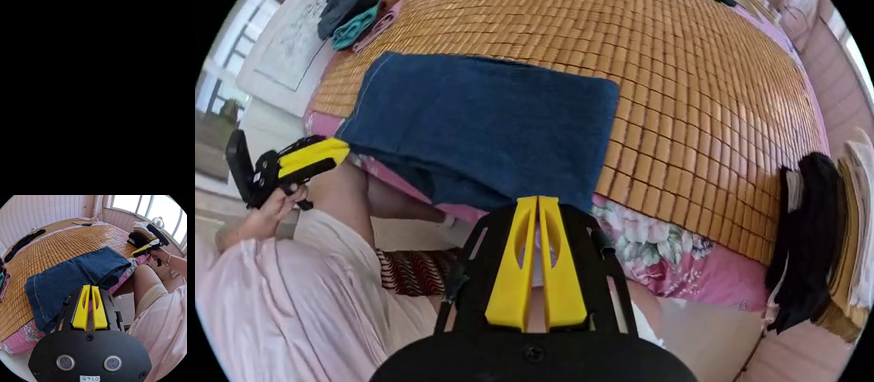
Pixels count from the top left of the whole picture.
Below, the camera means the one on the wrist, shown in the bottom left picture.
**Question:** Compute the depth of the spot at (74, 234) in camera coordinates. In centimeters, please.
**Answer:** 64.0 centimeters

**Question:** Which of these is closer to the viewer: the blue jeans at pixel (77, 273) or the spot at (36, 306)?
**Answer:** The spot at (36, 306)

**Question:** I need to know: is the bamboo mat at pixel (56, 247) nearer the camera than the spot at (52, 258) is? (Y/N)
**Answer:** N

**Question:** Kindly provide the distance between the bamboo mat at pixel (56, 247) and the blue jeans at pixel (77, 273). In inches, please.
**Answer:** 16.8 inches

